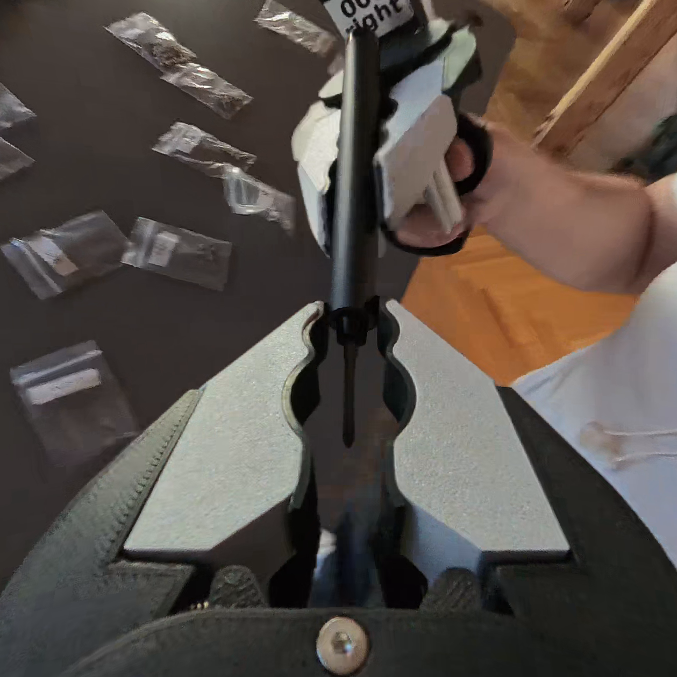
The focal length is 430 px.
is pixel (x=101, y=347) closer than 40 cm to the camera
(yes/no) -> yes
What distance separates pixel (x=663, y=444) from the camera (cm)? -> around 21.8 cm
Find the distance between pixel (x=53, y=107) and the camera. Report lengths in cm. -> around 31.4 cm
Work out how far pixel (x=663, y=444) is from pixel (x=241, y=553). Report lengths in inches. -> around 9.4 in
